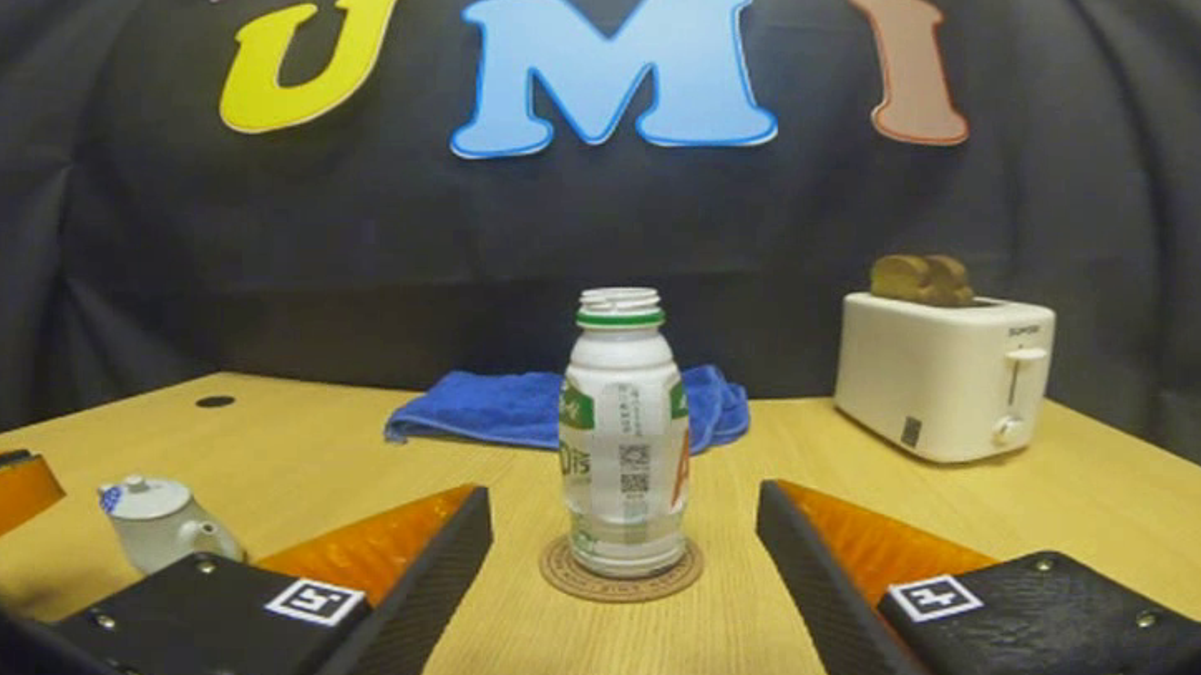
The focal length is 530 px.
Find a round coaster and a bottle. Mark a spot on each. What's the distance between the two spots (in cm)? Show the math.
Round coaster: at (586, 584), depth ≈ 24.1 cm
Bottle: at (622, 390), depth ≈ 22.7 cm
Difference across the image ≈ 12.5 cm
Depth difference = 24.1 − 22.7 = 1.4 cm
Distance = √(difference across the image² + depth difference²) = √(12.5² + 1.4²) = 12.6 cm
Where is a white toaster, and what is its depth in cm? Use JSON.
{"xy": [946, 365], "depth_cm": 35.1}
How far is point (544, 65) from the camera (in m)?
0.550
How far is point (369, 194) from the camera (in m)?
0.583
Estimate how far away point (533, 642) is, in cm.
19.2
